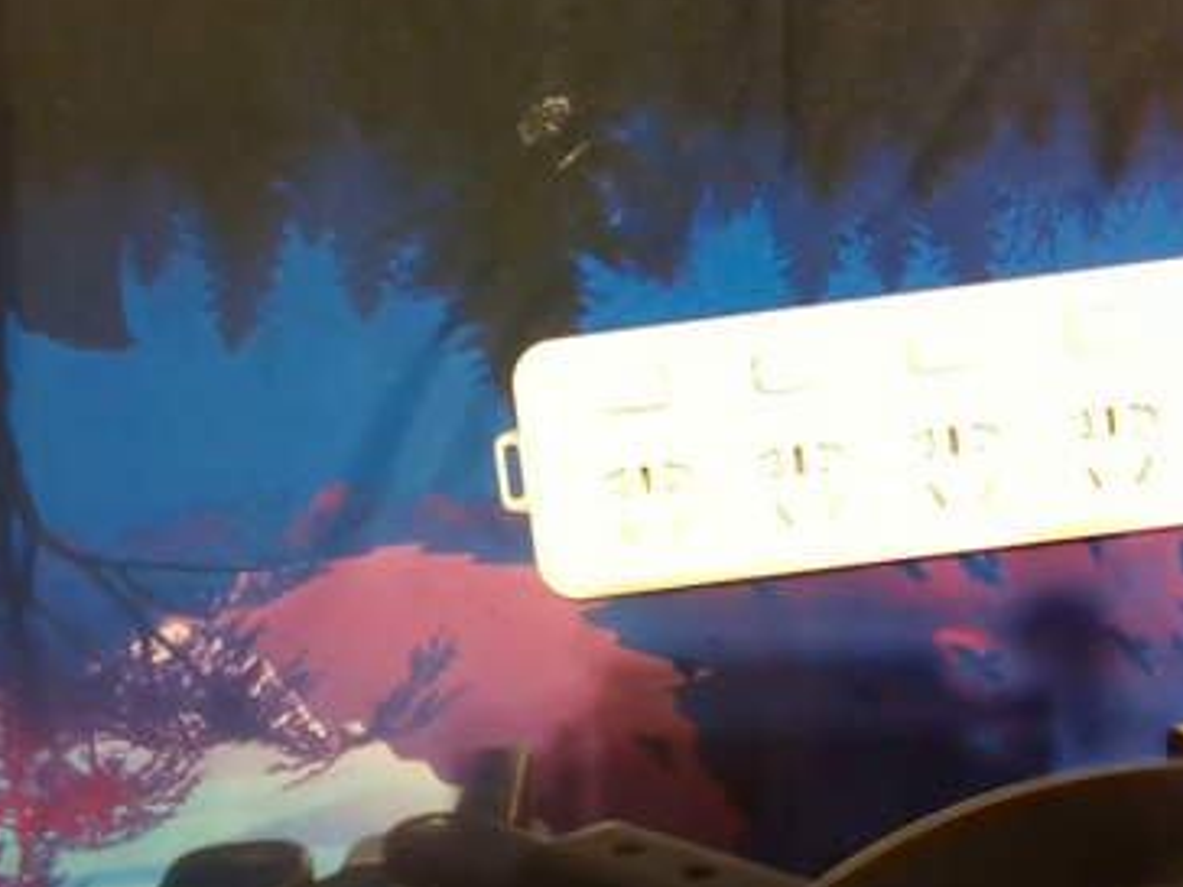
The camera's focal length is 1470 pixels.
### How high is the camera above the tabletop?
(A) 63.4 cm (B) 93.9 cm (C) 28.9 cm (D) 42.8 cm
(D)

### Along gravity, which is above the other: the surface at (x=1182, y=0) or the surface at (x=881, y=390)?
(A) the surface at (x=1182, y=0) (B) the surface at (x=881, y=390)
(B)

